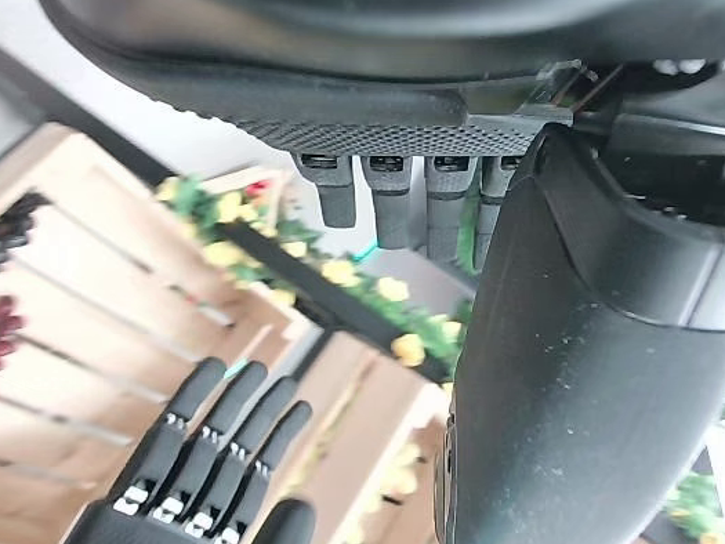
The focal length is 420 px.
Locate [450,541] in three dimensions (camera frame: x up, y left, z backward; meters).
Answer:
(-0.062, -0.020, -0.093)

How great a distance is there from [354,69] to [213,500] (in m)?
0.277

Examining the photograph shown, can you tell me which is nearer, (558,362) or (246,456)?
(558,362)

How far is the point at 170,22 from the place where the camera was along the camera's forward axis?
5.0 cm

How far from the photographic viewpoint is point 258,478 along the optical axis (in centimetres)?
27.7

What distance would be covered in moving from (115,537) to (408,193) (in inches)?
8.95

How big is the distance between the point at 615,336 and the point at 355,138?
69 mm

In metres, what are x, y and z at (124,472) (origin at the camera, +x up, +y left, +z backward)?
(-0.111, 0.130, -0.246)

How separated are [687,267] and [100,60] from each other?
0.076 metres

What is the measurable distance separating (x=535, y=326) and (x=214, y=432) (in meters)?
0.262

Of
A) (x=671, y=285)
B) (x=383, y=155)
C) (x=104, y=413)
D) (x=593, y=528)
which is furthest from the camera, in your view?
(x=104, y=413)

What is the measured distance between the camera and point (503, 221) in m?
0.070

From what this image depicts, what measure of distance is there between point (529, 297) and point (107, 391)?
2.543ft

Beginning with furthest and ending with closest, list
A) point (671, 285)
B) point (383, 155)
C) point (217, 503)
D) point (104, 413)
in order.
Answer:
point (104, 413) → point (217, 503) → point (383, 155) → point (671, 285)

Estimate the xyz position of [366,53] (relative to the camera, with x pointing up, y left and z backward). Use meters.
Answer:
(0.024, -0.001, -0.048)

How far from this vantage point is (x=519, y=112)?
70 millimetres

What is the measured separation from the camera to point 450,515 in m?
0.092

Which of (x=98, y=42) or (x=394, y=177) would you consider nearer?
(x=98, y=42)

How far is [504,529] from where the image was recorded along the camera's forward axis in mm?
73

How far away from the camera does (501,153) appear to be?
96 mm

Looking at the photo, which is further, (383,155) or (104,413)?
(104,413)

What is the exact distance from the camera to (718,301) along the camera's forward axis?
0.045 meters

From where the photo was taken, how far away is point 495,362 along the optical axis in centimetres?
7.1
